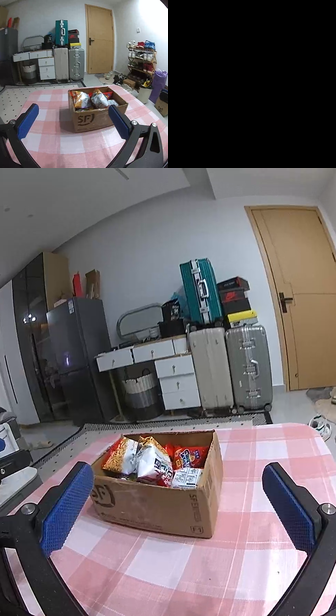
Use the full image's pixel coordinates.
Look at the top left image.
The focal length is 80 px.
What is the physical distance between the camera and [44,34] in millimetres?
1853

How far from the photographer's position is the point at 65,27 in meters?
1.702

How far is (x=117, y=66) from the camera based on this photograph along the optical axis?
3.335 meters

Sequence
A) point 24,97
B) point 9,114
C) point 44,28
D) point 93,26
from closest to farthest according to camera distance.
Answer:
1. point 9,114
2. point 24,97
3. point 44,28
4. point 93,26

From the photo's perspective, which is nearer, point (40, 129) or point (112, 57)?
point (40, 129)

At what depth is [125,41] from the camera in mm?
2550

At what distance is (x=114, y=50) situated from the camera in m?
3.188

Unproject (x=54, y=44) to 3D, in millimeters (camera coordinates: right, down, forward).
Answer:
(-711, -983, 1827)

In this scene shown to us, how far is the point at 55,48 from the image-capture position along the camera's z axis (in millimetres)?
1746

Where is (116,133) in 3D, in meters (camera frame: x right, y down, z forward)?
(0.142, 0.203, 0.281)

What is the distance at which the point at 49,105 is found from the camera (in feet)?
1.432

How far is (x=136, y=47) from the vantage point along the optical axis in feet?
5.688

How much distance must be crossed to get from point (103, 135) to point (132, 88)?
1842 millimetres

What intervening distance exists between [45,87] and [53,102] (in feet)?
4.769

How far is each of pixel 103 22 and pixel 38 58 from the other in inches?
107.49

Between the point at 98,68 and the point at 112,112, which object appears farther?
the point at 98,68

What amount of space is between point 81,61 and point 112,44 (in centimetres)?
191.6
